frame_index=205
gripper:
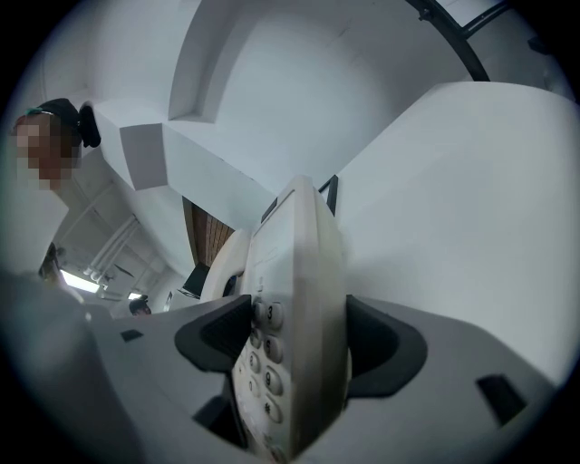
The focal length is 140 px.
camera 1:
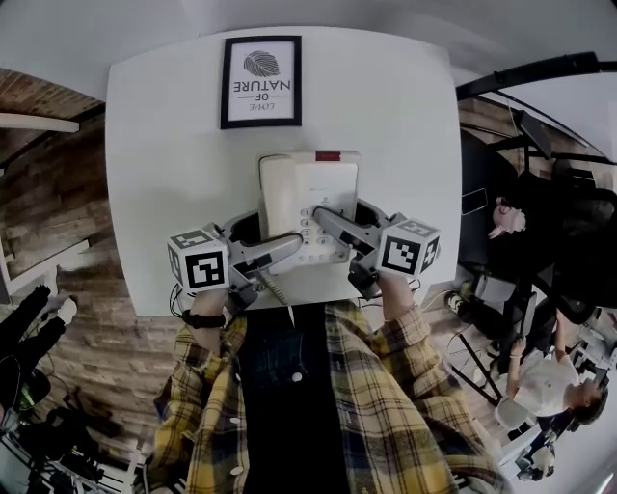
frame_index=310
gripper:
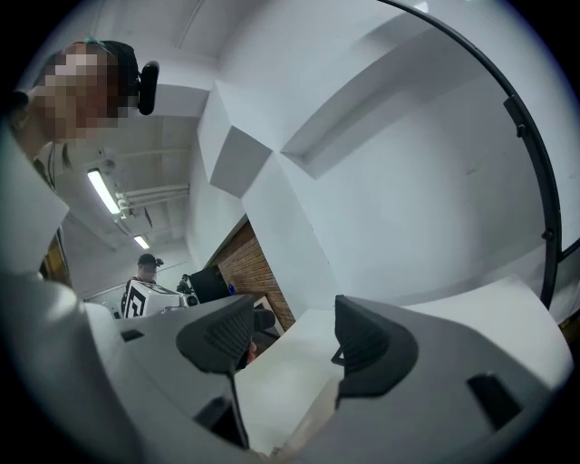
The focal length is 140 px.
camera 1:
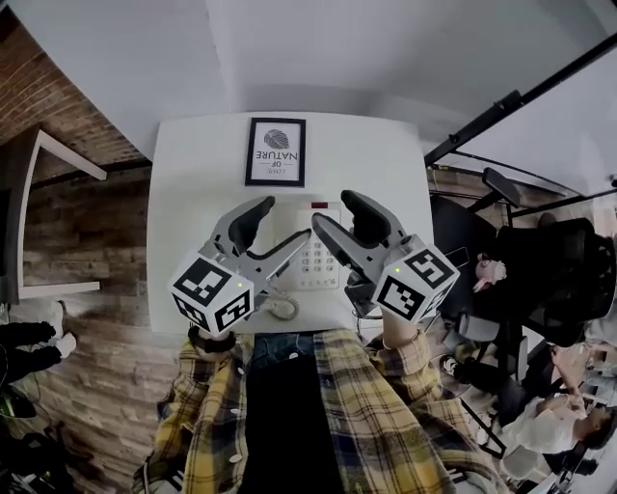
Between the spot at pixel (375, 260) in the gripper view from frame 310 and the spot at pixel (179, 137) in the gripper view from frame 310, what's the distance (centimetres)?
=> The distance is about 217.7 centimetres.
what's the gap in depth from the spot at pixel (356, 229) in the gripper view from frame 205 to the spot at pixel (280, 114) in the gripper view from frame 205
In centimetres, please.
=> Estimated 23.5 centimetres.
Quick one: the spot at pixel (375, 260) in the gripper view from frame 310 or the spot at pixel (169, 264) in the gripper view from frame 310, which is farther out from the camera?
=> It's the spot at pixel (169, 264) in the gripper view from frame 310.
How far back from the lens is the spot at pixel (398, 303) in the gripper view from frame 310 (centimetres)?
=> Its depth is about 47.7 centimetres.
